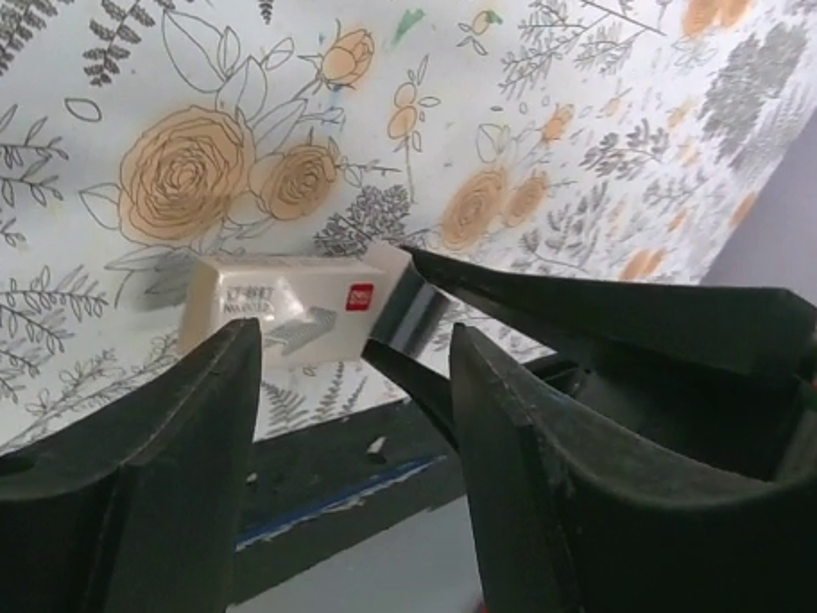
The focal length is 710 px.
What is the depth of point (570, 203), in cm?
36.6
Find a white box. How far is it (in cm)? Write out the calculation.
Location: (316, 309)
Edges: (185, 311), (378, 311)
Span in pixels = 378 - 185 = 193 px
True span: about 5.6 cm
Distance from the camera = focal length * true span / span in pixels = 710 * 5.6 / 193 = 20.6 cm
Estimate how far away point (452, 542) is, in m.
0.59
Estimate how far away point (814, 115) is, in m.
0.67
